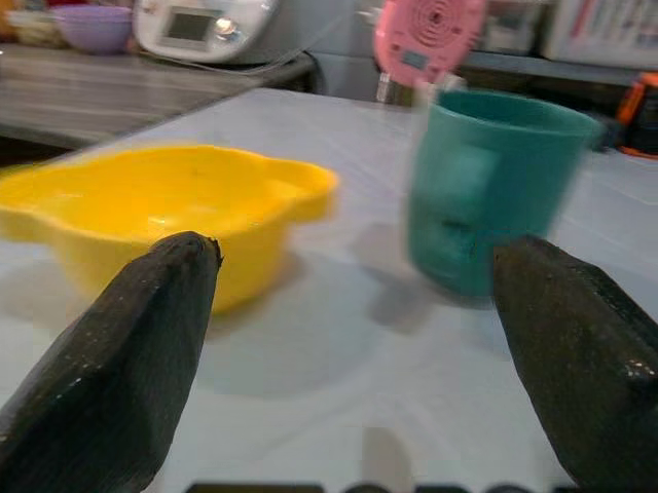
Prompt: Estimate the distance that separates pixel (x=588, y=36) and pixel (x=94, y=37).
a) 849 mm
b) 1663 mm
Response: a)

Prompt: Which is nearer in depth, pixel (x=644, y=23) or pixel (x=439, y=283)?
a) pixel (x=439, y=283)
b) pixel (x=644, y=23)
Response: a)

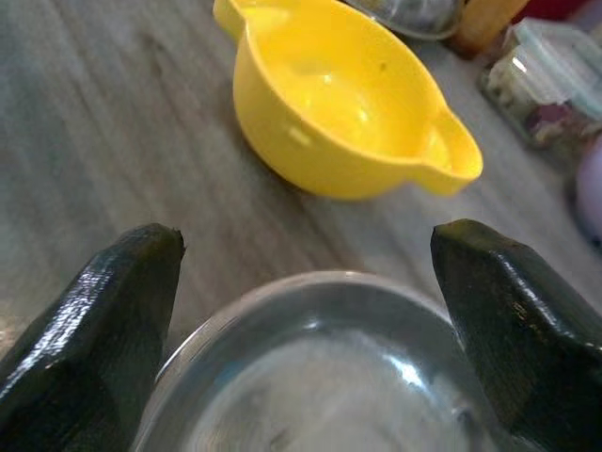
Prompt: Estimate the distance that separates pixel (x=382, y=33) and pixel (x=491, y=22).
a) 197 mm
b) 30 mm
c) 56 mm
d) 105 mm
Response: a)

Prompt: Which is nearer in depth, pixel (x=381, y=65) or pixel (x=491, y=22)?
a) pixel (x=491, y=22)
b) pixel (x=381, y=65)
Response: b)

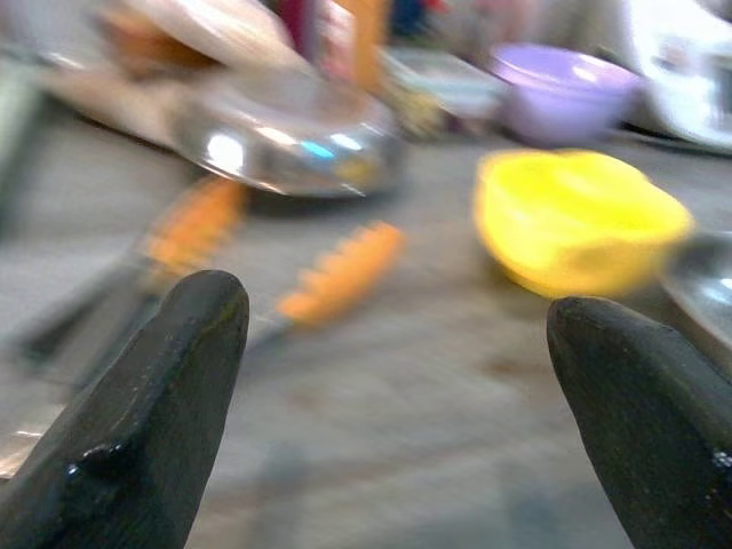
Prompt: Estimate the distance that separates pixel (x=544, y=499) and pixel (x=594, y=288).
a) 257 mm
b) 169 mm
c) 110 mm
d) 393 mm
Response: c)

Prompt: Which is nearer in depth, pixel (x=138, y=294) or pixel (x=177, y=286)?
a) pixel (x=177, y=286)
b) pixel (x=138, y=294)
Response: a)

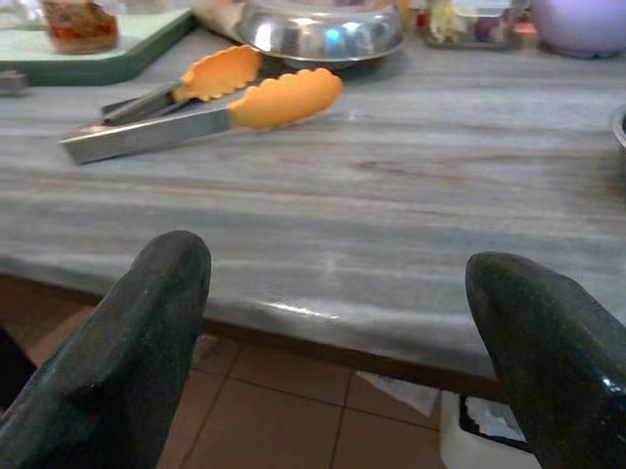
Prompt: Estimate the distance that separates pixel (x=37, y=246) and pixel (x=376, y=203).
a) 170 mm
b) 58 mm
c) 34 mm
d) 99 mm
Response: a)

Prompt: Which is nearer in depth, pixel (x=175, y=23) or pixel (x=44, y=151)?
a) pixel (x=175, y=23)
b) pixel (x=44, y=151)
Response: b)

